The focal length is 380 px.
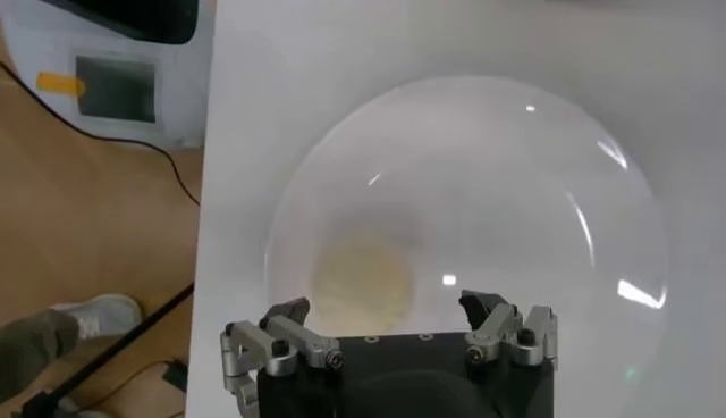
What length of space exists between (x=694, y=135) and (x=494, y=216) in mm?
182

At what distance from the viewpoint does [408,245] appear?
30.4cm

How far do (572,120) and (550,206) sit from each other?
0.068 metres

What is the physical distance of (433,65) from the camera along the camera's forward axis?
30.0 cm

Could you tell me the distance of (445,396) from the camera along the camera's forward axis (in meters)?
0.126

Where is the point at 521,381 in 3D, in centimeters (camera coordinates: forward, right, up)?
(13.9, 5.8, -6.2)

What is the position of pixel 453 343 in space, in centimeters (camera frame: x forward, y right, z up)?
(15.6, 3.6, -5.3)

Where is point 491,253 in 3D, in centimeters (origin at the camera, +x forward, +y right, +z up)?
(30.6, 10.3, -3.1)

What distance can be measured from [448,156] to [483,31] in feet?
0.346

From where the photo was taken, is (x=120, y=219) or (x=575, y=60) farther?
(x=120, y=219)

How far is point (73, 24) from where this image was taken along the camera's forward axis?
74.3 cm

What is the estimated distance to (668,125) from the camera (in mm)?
306

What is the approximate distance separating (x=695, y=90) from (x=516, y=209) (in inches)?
7.05

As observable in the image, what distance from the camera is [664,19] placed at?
0.988ft

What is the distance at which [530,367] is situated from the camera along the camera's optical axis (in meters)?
0.145

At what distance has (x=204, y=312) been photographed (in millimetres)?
306

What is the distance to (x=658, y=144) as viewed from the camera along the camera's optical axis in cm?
30.7

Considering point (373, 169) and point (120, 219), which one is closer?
point (373, 169)

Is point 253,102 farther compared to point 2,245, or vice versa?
point 2,245

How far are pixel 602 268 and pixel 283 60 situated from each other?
1.015 feet

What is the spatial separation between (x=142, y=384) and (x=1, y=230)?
1.865ft
